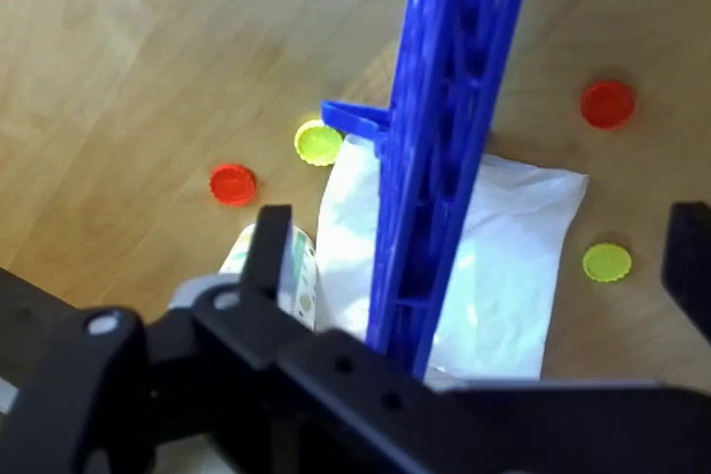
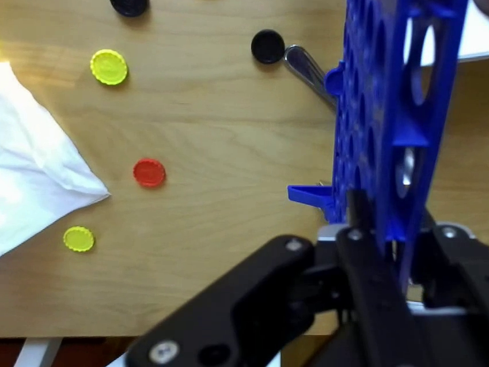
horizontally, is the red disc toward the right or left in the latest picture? Left.
